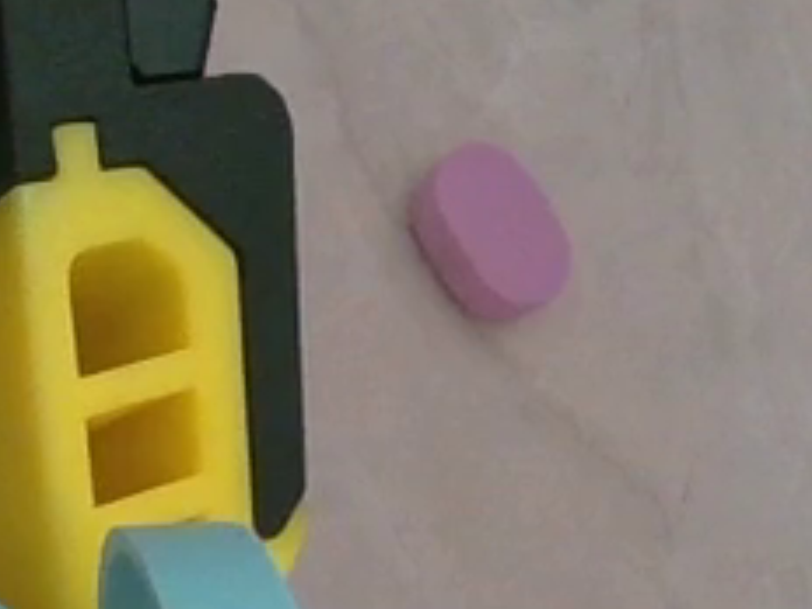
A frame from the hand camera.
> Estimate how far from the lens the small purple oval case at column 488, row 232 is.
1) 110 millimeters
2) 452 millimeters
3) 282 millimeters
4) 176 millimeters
2
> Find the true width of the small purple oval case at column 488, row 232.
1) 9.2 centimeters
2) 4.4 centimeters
2
